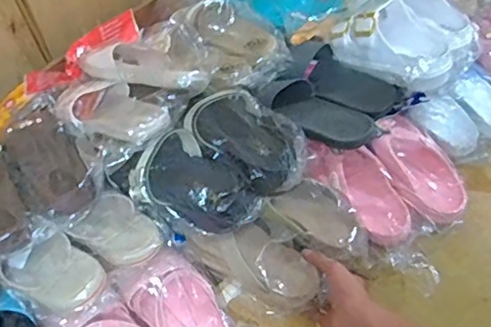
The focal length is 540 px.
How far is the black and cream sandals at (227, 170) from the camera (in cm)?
71.8
